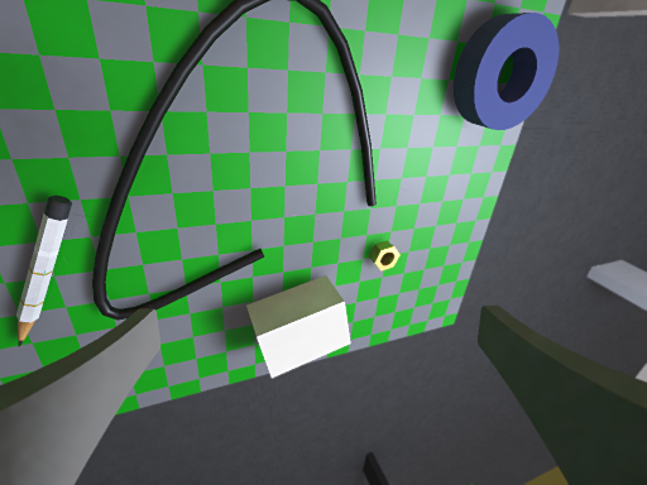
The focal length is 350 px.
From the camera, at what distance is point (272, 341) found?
0.23m

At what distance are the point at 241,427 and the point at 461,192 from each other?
172.4cm

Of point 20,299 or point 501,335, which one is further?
point 20,299

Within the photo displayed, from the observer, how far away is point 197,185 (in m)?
0.20

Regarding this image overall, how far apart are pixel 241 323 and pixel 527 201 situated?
1.75 meters

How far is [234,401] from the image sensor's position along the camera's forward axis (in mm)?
1538

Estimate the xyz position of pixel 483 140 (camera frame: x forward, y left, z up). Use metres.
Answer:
(0.261, -0.120, 0.076)

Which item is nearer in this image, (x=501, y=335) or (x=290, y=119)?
(x=501, y=335)

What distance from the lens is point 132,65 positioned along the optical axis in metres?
0.16

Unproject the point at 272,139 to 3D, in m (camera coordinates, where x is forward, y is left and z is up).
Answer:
(0.199, 0.029, 0.059)

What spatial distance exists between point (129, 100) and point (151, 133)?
0.055 ft

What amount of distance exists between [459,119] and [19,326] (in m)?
0.30

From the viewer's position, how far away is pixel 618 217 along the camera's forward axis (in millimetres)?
2057

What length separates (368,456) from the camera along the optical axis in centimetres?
226.2

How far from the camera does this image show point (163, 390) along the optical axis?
259 mm

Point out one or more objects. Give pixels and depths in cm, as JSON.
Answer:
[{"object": "block", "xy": [300, 325], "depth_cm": 23.4}, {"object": "pencil", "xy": [42, 263], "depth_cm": 17.5}, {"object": "nut", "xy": [387, 259], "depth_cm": 27.6}]

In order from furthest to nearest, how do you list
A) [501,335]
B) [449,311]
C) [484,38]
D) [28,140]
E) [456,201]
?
[449,311] → [456,201] → [484,38] → [28,140] → [501,335]

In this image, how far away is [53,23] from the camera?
0.465ft
